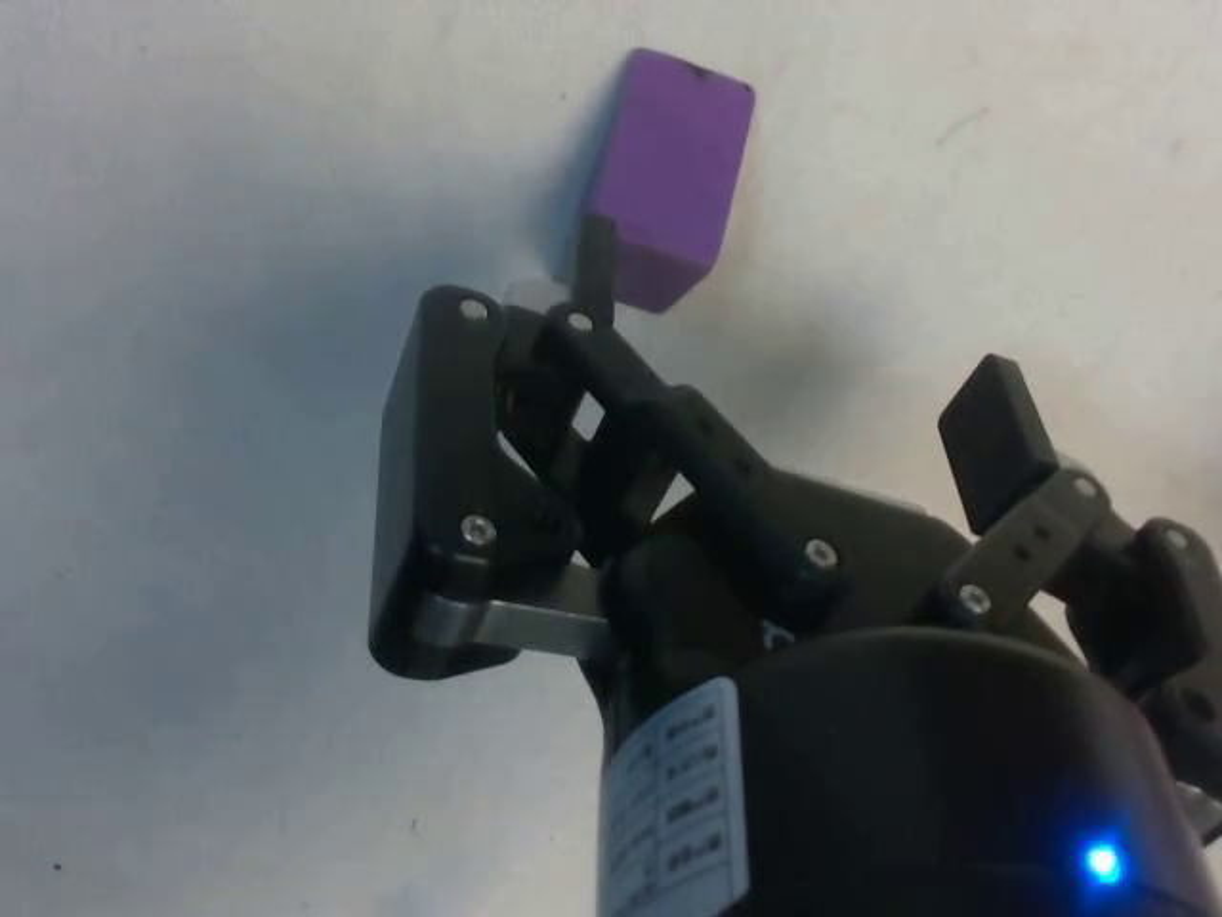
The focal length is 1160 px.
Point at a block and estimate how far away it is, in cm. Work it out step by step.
Pixel: (673, 153)
Edges: (630, 302), (700, 68)
Size in the image = √((700 - 630)² + (302 - 68)²) = 244 px
Actual size ≈ 5.5 cm
Depth = focal length · actual size / size in the image = 1160 · 5.5 / 244 = 26.1 cm
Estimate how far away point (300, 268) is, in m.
0.283
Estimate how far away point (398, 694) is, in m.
0.372
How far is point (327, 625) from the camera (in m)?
0.354
